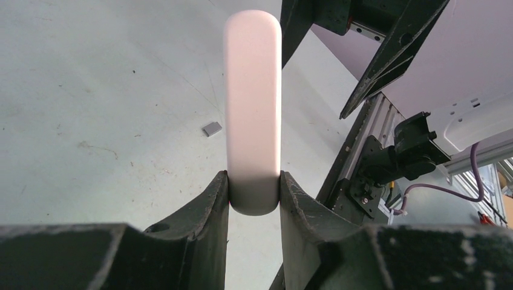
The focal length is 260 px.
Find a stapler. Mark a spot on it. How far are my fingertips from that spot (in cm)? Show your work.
Where the fingertips would meet: at (255, 177), depth ≈ 14.9 cm
Stapler: at (252, 102), depth ≈ 12.3 cm
Forward = object depth − fingertip depth = 12.3 − 14.9 = -2.6 cm
Right of the fingertips ≈ -0.1 cm
Down from the fingertips ≈ -3.8 cm
Straight-line distance = √(forward² + right² + down²) = √((-2.6)² + (-0.1)² + (-3.8)²) = 4.6 cm
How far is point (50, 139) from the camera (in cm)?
26.1
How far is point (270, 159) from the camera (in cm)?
12.9
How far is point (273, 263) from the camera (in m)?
0.332
